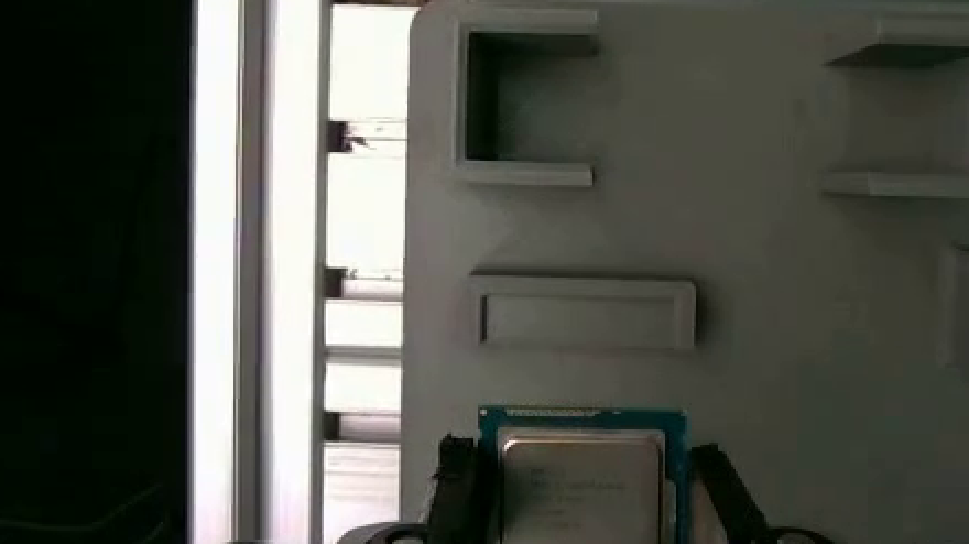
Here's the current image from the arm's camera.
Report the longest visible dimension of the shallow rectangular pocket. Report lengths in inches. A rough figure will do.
2 inches

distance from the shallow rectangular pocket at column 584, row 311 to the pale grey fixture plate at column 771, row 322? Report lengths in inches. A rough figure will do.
2 inches

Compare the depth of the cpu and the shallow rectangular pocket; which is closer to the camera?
The cpu

